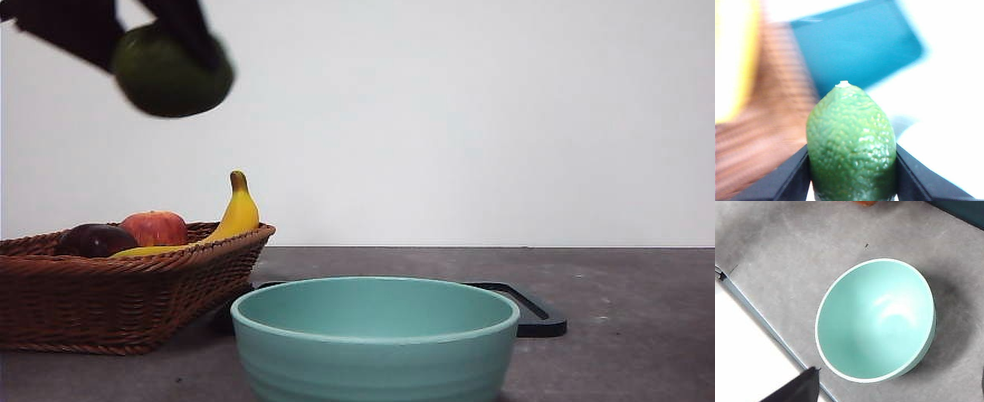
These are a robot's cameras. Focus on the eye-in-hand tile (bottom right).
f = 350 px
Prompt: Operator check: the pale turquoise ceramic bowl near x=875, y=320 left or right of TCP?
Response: Left, judging by the image.

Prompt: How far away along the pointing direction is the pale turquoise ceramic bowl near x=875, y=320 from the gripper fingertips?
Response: Roughly 0.236 m.

